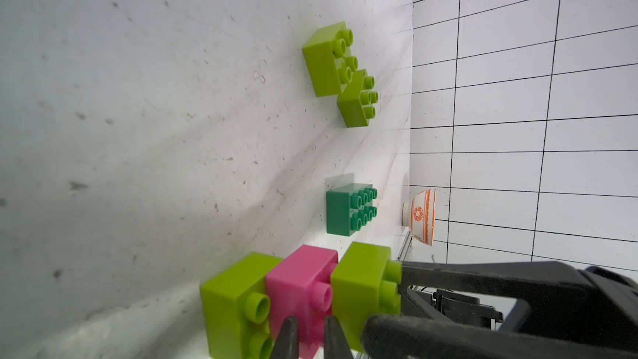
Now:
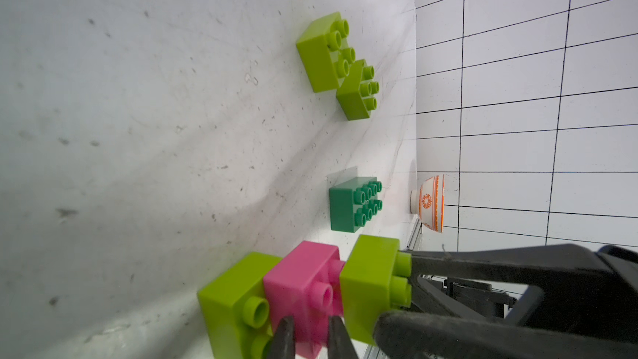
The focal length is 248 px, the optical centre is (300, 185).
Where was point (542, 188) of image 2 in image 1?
[528, 207]
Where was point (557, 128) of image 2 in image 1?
[543, 150]
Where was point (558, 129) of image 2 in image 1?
[544, 151]
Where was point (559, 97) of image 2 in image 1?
[546, 121]
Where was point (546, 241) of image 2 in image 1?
[532, 258]
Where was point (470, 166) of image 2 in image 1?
[460, 182]
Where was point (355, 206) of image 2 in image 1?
[352, 210]
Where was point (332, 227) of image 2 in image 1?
[328, 230]
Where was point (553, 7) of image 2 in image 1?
[540, 36]
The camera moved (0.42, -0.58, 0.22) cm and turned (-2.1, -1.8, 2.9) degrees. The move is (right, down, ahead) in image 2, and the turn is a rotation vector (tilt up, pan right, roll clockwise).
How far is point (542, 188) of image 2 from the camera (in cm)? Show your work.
Match in image 1: (528, 207)
Lens distortion: small
Without the rotation = (528, 207) rotated by (2.1, 1.8, -2.9) degrees = (543, 186)
Parallax in y = 186 − 188 = -2 px, too small to triangulate
Depth by eye ≈ 51.1 cm
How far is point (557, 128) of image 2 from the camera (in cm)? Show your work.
Match in image 1: (543, 150)
Lens distortion: small
Without the rotation = (543, 150) rotated by (2.1, 1.8, -2.9) degrees = (558, 126)
Parallax in y = 126 − 128 = -2 px, too small to triangulate
Depth by eye ≈ 47.9 cm
